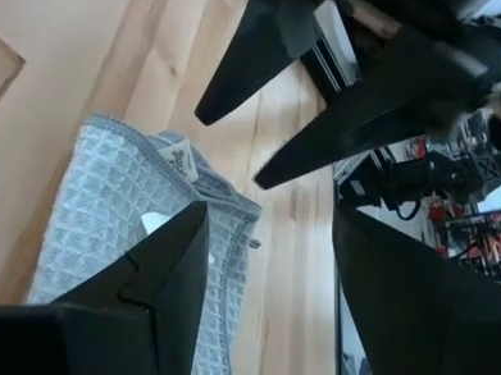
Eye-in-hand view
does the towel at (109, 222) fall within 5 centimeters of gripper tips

Nope

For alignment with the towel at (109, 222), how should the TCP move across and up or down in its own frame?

Left by 5.7 centimeters and down by 2.4 centimeters

